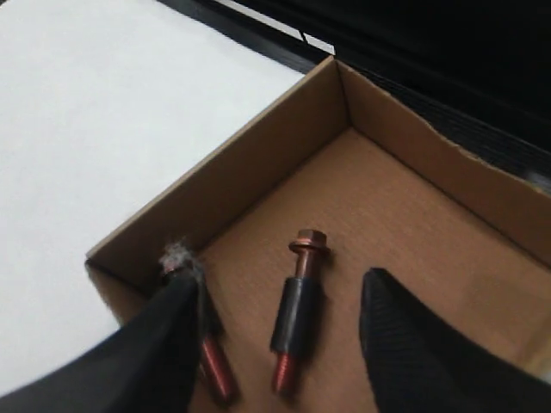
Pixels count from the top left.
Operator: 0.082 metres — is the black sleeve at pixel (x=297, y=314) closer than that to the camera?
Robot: no
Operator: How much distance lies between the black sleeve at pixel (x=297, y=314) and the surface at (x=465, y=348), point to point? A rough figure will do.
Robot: 0.10 metres
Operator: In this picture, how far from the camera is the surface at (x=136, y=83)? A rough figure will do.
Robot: 0.31 metres
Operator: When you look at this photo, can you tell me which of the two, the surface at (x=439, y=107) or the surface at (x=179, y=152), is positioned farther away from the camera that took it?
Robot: the surface at (x=179, y=152)
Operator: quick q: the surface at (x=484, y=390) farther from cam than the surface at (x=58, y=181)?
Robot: no
